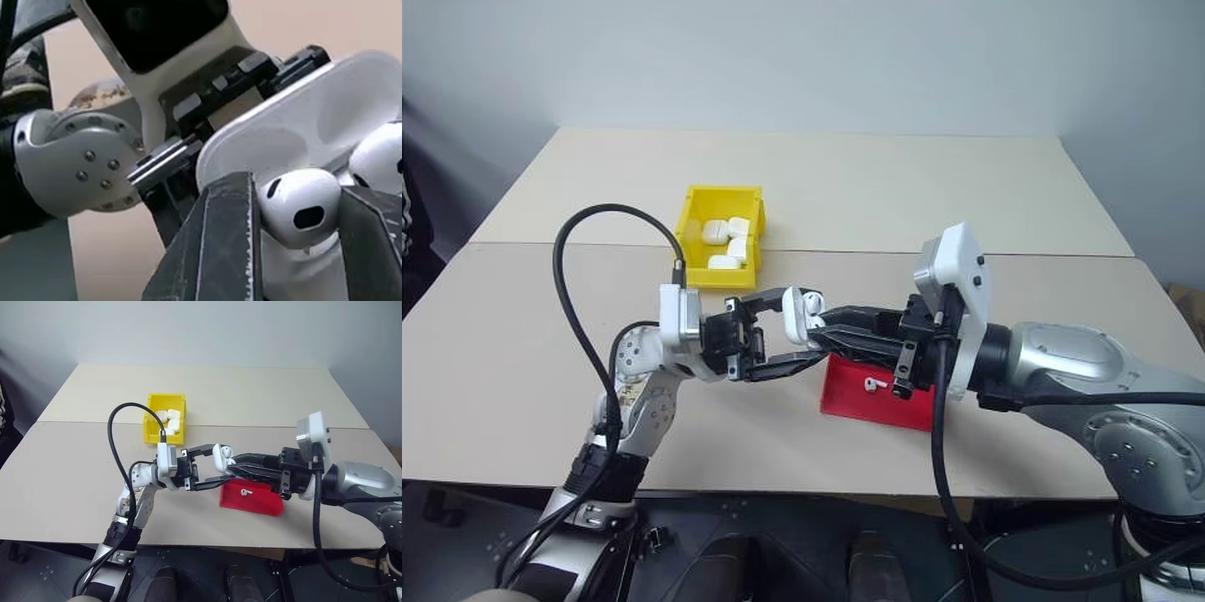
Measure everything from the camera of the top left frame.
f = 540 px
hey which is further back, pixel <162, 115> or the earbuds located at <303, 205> pixel <162, 115>
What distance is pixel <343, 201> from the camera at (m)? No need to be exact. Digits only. 0.10
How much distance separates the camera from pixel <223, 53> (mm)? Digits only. 183
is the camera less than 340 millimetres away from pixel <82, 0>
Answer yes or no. Yes.
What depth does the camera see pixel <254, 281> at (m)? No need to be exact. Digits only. 0.06
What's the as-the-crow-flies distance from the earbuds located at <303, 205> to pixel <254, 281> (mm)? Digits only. 40
